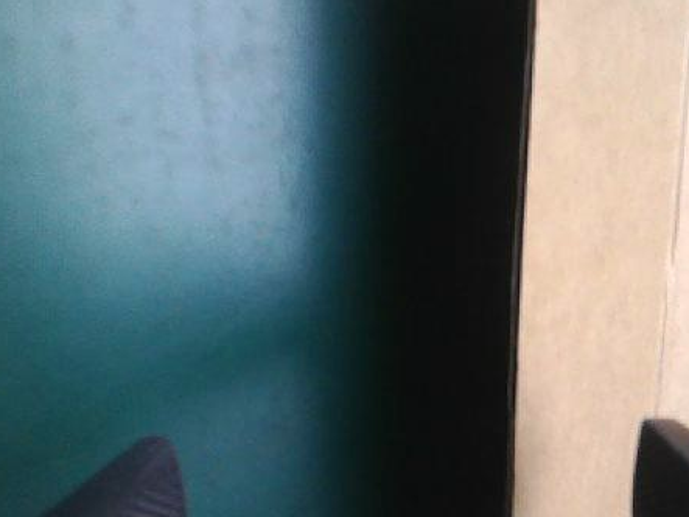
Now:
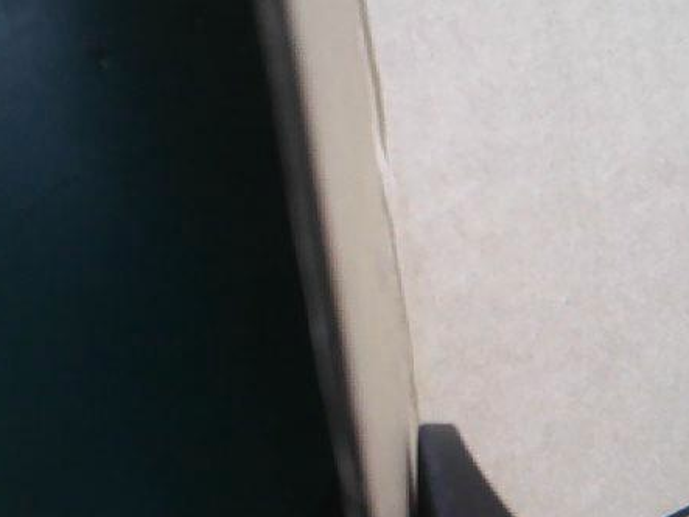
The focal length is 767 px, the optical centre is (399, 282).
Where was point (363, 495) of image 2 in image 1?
on the gripper
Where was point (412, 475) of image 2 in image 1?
on the gripper
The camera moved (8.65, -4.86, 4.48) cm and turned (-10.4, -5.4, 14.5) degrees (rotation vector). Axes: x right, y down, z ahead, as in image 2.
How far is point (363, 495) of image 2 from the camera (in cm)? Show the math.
Match in image 1: it moves with the camera, so can't triangulate
Depth by eye ≈ 9.4 cm
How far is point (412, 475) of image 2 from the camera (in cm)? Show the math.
Match in image 1: it moves with the camera, so can't triangulate
Depth by eye ≈ 10.5 cm
